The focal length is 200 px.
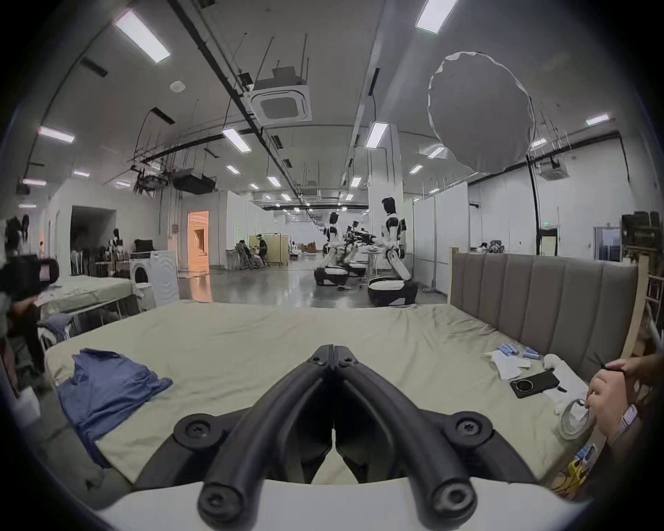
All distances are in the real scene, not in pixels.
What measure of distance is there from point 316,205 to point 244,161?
12.882 feet

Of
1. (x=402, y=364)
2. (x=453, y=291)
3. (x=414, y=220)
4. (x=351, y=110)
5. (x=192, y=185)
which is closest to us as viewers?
(x=402, y=364)

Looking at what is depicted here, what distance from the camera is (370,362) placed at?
569 mm

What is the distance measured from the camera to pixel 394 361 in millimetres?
566

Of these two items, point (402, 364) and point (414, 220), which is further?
point (414, 220)

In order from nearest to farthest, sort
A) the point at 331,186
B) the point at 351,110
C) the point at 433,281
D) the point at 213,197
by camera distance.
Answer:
the point at 433,281, the point at 351,110, the point at 213,197, the point at 331,186

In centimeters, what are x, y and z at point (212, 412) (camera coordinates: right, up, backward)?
(-26.7, -33.0, -30.6)

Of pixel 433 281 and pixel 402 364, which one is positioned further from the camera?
pixel 433 281

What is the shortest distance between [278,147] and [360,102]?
480.0 cm

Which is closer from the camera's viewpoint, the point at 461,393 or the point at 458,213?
the point at 461,393

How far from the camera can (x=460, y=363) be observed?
1.612 feet

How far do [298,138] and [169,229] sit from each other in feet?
20.194

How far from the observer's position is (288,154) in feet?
25.055

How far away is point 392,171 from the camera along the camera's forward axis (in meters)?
5.930

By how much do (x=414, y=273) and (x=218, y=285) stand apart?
4.732 meters

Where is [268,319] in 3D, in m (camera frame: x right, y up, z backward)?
(-0.321, -0.273, -0.951)

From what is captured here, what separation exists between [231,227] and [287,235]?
240.8 centimetres

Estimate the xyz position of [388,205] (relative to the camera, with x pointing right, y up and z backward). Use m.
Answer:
(0.824, 0.875, -2.693)

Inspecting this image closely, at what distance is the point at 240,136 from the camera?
3550 millimetres

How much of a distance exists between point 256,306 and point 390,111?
264.80 inches

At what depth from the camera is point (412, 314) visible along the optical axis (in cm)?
101.2

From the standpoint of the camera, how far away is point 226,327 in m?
0.803

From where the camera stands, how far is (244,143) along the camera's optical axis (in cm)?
388.5
